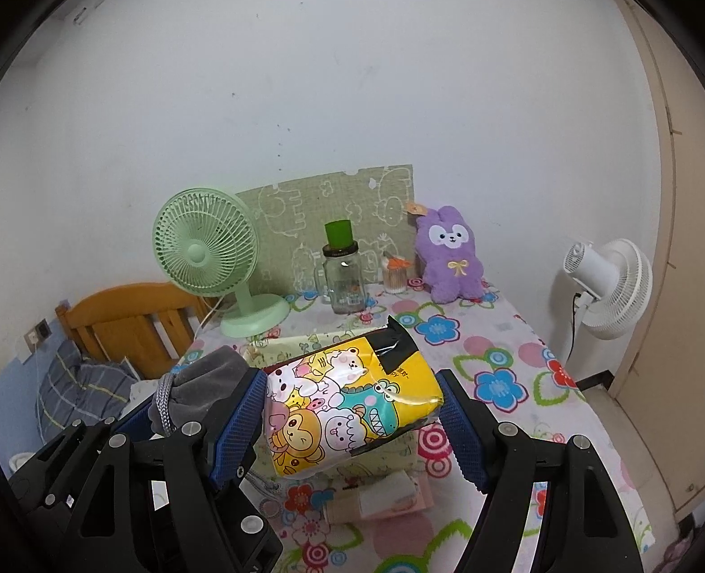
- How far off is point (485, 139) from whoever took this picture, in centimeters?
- Roughly 54.4 cm.
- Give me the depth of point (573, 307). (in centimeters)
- Its depth is about 55.6 cm.
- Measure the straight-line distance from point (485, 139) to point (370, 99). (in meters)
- Best guess: 0.286 m.
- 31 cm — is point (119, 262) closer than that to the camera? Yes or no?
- no
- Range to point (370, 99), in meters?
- It's 0.515 m away.
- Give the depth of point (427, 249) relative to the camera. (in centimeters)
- The depth is 56.8 cm.
